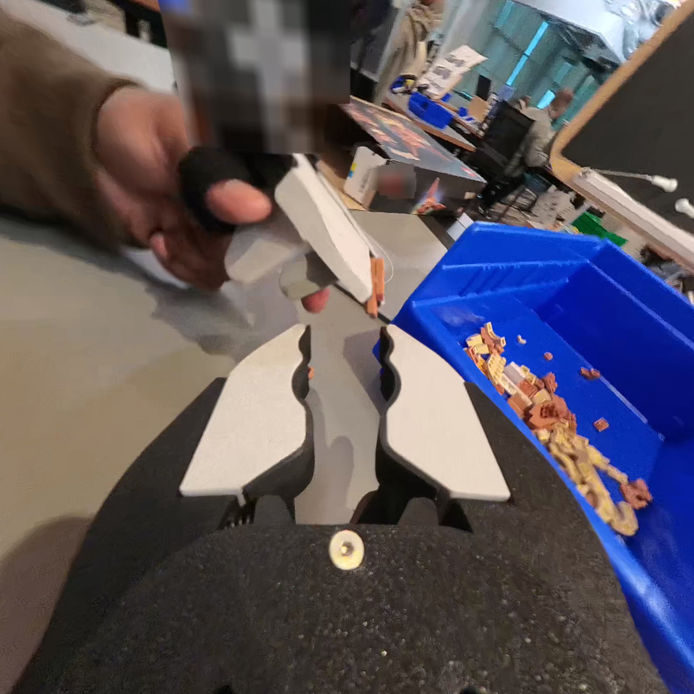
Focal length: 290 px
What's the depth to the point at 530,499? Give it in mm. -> About 62 mm.
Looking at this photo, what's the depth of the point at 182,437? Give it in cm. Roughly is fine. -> About 7 cm.
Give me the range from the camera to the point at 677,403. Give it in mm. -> About 292 mm.
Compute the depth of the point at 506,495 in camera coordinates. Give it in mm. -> About 63 mm.
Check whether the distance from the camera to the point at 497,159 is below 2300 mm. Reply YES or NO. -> NO.
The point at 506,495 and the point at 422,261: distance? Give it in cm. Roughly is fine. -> About 38 cm.
